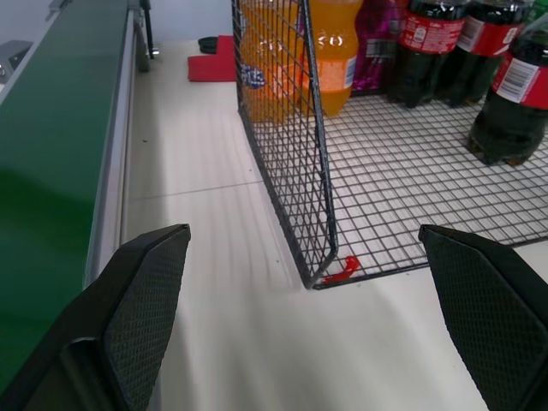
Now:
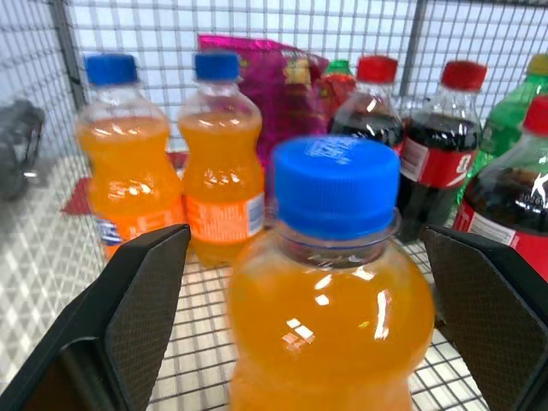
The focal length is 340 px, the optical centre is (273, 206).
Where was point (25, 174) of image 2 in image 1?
[152, 51]
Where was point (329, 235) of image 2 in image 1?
moved
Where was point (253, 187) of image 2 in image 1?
[350, 50]
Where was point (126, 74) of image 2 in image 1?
out of view
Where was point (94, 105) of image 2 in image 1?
out of view
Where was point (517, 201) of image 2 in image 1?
[544, 46]
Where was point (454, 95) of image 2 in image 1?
out of view
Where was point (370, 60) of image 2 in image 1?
out of view
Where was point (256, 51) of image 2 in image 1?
out of view
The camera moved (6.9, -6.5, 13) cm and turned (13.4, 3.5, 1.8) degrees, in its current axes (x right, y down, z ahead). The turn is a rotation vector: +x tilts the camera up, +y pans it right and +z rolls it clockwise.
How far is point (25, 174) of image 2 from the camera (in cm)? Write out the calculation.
Same point in image 1: (152, 51)
Lens distortion: small
Without the rotation = (152, 51) rotated by (-13.4, -3.5, -1.8) degrees = (134, 141)
Disparity in x = 134 - 25 = 109 px
Pixels from centre = 134 - 273 = -139 px
Depth = (focal length * move right - pixels from centre * move ahead) / disparity = (340 * 6.9 - (-139) * 13) / 109 = (2346 - (-1807)) / 109 = 4153 / 109 = 38.1 cm
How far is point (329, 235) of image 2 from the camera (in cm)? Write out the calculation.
Same point in image 1: it moved, so can't triangulate
Depth by eye ~ 7.6 cm
